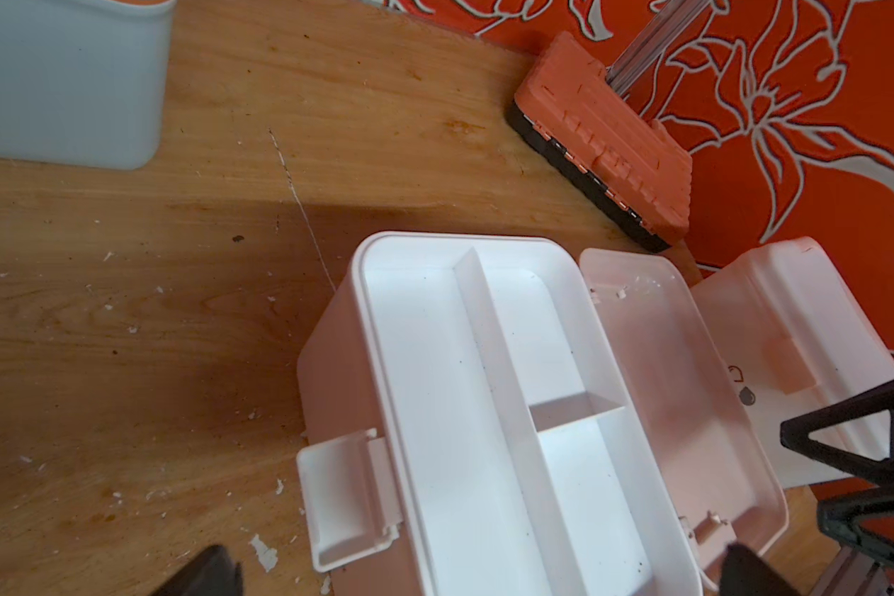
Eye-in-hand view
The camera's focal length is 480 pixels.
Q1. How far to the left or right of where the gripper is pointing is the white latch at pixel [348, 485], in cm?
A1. For the fingers to line up with the white latch at pixel [348, 485], the hand should shift 5.5 cm left.

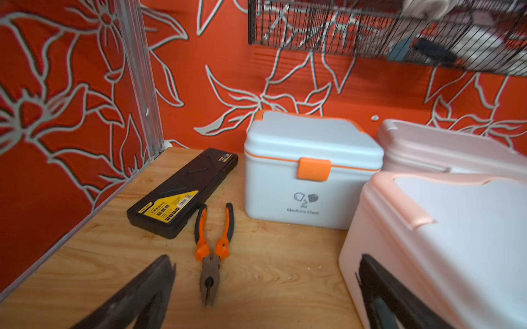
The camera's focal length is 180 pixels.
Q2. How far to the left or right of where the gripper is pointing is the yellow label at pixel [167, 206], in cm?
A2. For the fingers to line up with the yellow label at pixel [167, 206], the hand should shift 16.7 cm left.

